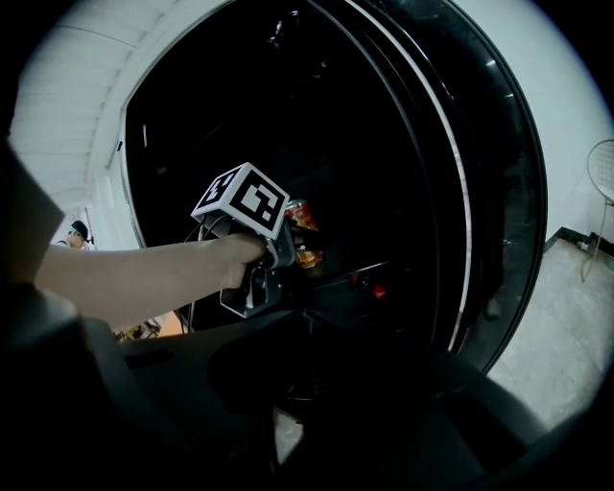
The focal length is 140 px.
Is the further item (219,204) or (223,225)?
(223,225)

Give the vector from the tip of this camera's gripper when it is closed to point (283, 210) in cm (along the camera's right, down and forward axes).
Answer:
(-2.1, -9.2, 6.2)

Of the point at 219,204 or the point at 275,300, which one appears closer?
the point at 219,204

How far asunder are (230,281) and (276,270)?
60 millimetres

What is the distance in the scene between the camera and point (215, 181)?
0.156 metres

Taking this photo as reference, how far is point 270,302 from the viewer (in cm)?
17.1

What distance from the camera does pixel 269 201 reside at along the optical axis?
15.4 cm

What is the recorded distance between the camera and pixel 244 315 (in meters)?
0.143

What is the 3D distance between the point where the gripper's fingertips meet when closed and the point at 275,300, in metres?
0.083

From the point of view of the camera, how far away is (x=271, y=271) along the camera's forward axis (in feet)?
0.578

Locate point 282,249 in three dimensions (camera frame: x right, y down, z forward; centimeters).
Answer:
(-2.9, 0.8, 16.6)

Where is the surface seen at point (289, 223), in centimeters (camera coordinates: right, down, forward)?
(-2.3, -2.5, 18.4)

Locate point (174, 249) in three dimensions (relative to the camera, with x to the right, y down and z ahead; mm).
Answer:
(-120, 6, 103)

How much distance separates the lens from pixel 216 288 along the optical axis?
13.2cm

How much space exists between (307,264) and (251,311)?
5.51 inches

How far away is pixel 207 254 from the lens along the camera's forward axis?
12.3cm

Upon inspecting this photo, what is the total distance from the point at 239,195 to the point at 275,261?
7.9cm

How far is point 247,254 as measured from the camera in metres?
0.152

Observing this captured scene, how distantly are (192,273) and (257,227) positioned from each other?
0.247 feet

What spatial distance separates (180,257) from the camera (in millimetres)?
104

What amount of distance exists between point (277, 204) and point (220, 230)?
0.261 ft
